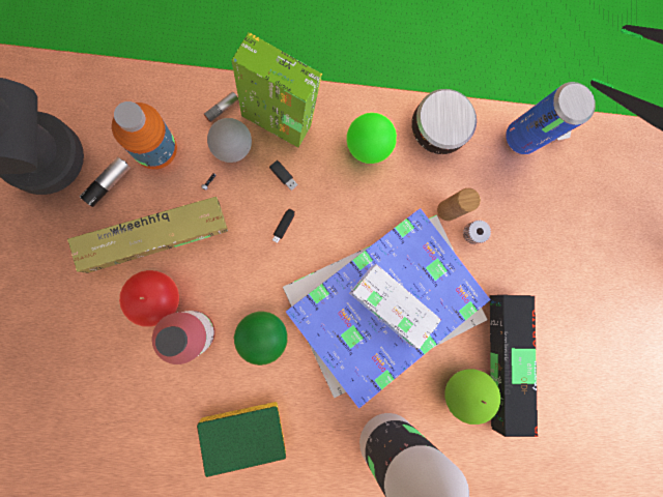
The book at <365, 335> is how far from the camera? 649 millimeters
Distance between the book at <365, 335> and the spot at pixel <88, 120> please 461 millimeters
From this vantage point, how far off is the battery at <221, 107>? 671 millimeters
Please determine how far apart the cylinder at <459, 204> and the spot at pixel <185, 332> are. 358 millimeters
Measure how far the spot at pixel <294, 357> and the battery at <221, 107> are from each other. 347 millimeters
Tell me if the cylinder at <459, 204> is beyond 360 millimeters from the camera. Yep
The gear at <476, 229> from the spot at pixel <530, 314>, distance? 132 millimeters
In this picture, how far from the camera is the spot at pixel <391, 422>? 618 millimeters
